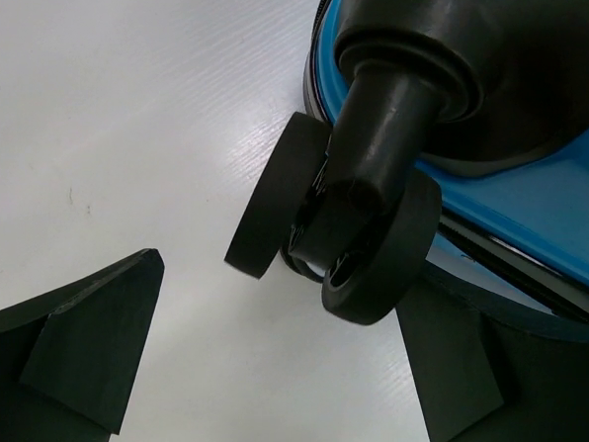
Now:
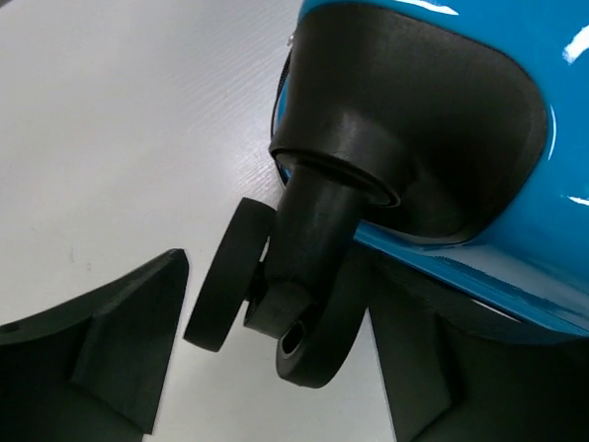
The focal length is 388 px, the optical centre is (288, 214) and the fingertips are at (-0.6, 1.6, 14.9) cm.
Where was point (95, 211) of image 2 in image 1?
[97, 152]
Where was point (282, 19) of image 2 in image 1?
out of view
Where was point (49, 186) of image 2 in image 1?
[49, 123]
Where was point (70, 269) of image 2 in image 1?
[68, 211]
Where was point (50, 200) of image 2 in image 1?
[50, 137]
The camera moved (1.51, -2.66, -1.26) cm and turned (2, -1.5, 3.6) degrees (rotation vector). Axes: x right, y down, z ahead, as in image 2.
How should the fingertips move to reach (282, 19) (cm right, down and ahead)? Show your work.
Same point in image 1: out of view, so can't triangulate
Depth ≈ 33.1 cm
Right of the camera ≈ -0.5 cm
Down from the camera ≈ -16.8 cm
Offset = (right, down, depth) − fingertips = (-0.5, -16.8, 33.1) − (-0.6, 1.6, 14.9) = (0.1, -18.4, 18.2) cm
Between the fingers? no
